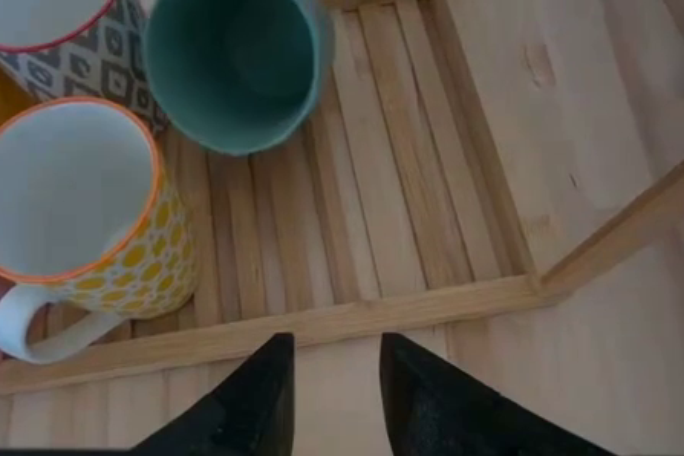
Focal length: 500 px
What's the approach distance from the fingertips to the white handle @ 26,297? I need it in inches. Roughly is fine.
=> 3 inches
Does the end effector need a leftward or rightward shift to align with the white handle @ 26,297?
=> Left
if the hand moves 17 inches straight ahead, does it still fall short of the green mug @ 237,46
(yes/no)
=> No
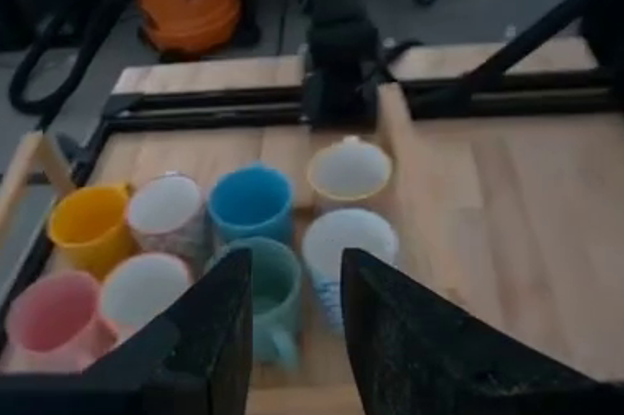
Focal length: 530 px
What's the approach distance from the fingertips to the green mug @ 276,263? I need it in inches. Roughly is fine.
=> 13 inches
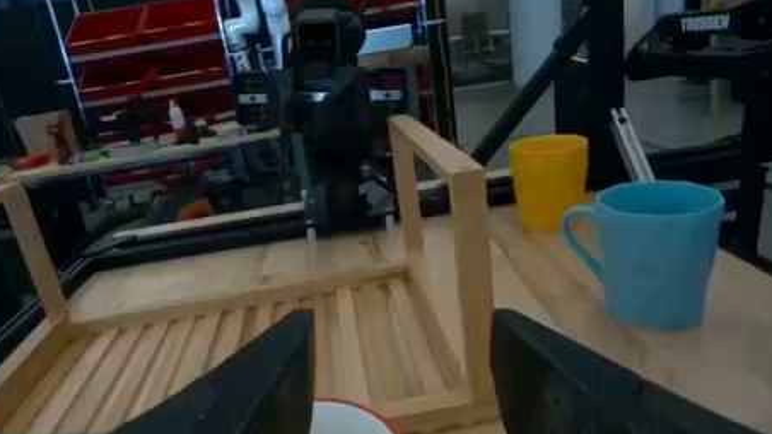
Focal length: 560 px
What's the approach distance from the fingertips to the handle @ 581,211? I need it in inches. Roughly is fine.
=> 14 inches
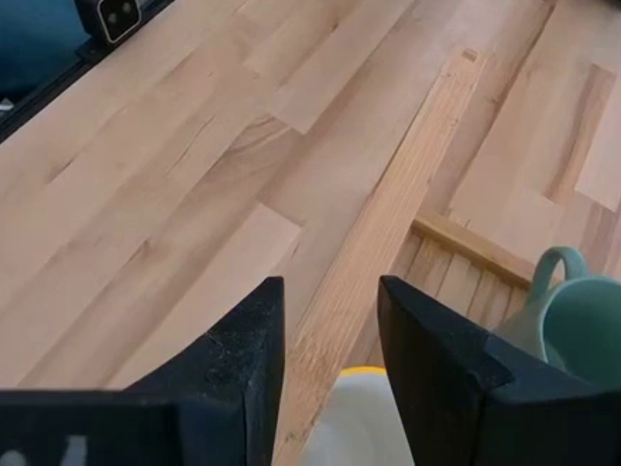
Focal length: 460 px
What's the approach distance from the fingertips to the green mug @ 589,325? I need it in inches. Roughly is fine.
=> 6 inches
